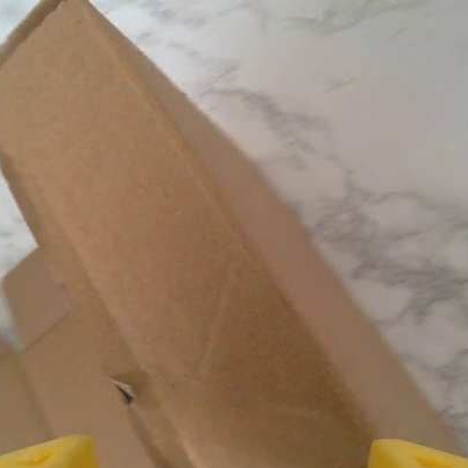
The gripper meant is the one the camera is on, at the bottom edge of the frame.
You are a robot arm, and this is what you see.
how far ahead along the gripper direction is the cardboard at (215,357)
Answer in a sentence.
The forward offset of the cardboard at (215,357) from the gripper's fingertips along the gripper's axis is 25 millimetres.

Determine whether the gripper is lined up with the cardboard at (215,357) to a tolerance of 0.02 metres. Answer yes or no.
Yes.

